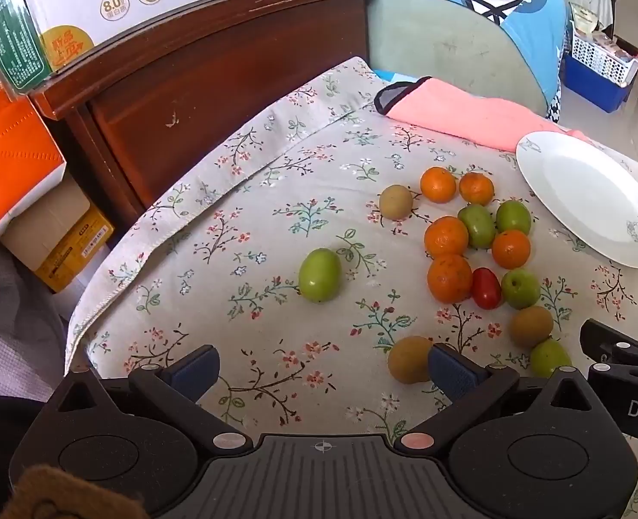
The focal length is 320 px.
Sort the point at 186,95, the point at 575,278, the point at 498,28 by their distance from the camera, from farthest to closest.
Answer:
the point at 498,28 > the point at 186,95 > the point at 575,278

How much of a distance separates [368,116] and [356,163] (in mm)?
113

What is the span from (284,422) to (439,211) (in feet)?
0.66

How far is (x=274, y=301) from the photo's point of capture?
0.22m

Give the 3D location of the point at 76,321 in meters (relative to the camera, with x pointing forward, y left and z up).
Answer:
(0.210, 0.204, -0.050)

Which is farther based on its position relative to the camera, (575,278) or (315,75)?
(315,75)

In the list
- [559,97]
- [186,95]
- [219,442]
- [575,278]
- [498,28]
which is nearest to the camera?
[219,442]

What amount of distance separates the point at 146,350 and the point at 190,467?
0.19m

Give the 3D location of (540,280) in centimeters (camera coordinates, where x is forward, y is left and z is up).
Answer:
(20.2, -16.8, -1.4)

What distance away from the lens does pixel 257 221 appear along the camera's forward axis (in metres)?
0.27

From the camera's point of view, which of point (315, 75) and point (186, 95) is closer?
point (186, 95)

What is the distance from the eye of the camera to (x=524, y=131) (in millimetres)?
303

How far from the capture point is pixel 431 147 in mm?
314

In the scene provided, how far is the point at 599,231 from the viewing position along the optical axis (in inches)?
8.52

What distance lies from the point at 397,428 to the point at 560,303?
0.15 meters

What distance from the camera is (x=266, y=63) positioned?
0.32m

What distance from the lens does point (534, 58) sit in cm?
31.7

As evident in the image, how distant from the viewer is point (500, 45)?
33.9 cm

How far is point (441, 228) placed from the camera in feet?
0.69

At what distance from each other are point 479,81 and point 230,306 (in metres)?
0.48

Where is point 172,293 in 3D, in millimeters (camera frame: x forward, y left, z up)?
(238, 117, -26)

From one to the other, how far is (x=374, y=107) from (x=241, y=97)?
18.0cm

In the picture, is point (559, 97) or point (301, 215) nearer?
point (301, 215)
